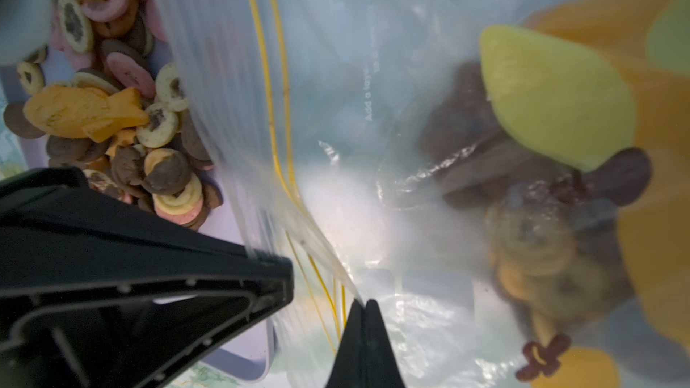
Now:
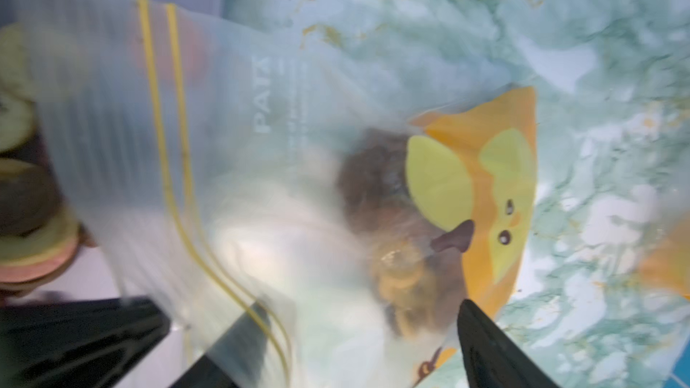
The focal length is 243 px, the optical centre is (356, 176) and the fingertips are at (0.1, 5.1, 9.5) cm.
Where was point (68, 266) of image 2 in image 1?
[202, 220]
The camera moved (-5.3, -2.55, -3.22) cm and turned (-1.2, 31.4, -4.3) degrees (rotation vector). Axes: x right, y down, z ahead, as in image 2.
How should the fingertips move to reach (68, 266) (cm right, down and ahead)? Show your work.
Match in image 1: (202, 220)
Lens distortion: small
Without the rotation = (202, 220) rotated by (1.2, -31.4, 4.3) degrees = (-142, 222)
Shift in x = -142 − 68 = -210 px
Pixels from centre = -142 − 356 = -498 px
Depth = (focal length × move right − pixels from centre × move ahead) ÷ shift = (243 × (-5.3) − (-498) × (-3.22)) ÷ (-210) = (-1287.9 − 1603.56) ÷ (-210) = -2891.46 ÷ (-210) = 13.8 cm
Right of the camera ≈ -16.4 cm
Down from the camera ≈ 4.8 cm
From the fingertips = (right, down, depth) − fingertips = (-16.4, 4.8, 13.8) − (0.1, 5.1, 9.5) = (-16.5, -0.3, 4.3) cm
Is that point where the fingertips would close? no
